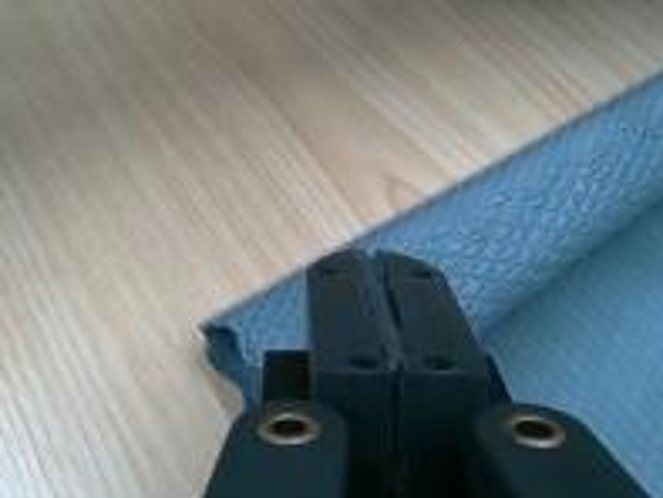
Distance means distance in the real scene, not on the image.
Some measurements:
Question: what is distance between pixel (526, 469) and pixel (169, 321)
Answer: 10 cm

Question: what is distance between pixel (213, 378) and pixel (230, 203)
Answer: 5 cm

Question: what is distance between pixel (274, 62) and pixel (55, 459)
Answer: 12 cm

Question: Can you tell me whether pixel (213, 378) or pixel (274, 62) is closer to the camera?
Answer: Pixel (213, 378)

